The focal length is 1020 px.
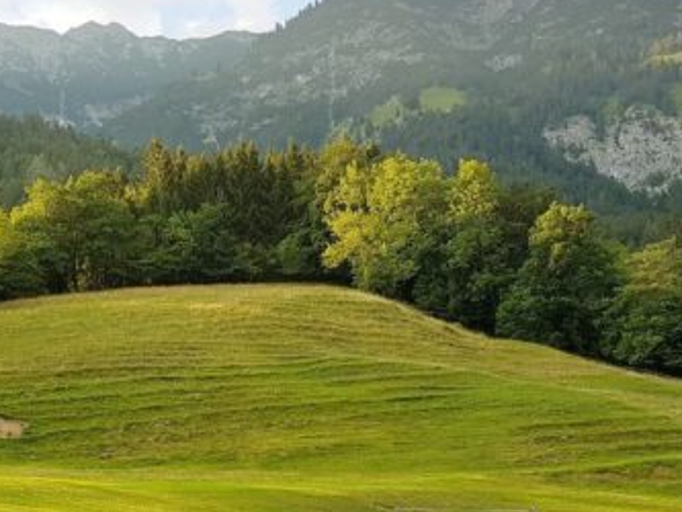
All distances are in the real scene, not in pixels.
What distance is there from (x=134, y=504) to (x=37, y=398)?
82.9 ft

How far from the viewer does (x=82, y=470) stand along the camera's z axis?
54.9 metres

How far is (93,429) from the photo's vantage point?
6073 cm

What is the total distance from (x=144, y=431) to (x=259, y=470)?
8.68 meters

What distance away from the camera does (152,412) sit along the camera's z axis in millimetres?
63364

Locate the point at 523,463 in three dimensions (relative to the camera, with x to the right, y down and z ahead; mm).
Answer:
(10322, 11943, 58742)

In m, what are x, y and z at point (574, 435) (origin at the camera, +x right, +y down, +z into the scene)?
(14.00, 10.94, 62.76)

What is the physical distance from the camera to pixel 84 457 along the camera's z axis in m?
57.0

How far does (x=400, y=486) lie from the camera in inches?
1976

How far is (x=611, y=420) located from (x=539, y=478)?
11.0 meters

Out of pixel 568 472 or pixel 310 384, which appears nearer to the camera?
pixel 568 472

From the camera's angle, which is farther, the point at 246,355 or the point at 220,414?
the point at 246,355

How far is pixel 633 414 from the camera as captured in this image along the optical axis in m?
66.4

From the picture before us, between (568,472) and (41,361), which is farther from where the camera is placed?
(41,361)

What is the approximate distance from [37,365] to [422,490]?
110 ft

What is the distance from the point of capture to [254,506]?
145 feet

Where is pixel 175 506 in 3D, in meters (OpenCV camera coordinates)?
(-7.10, 10.80, 42.50)

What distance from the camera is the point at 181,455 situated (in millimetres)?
58297

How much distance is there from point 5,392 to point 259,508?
28476 mm

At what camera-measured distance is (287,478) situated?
5335cm

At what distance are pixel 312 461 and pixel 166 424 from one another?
32.9 feet
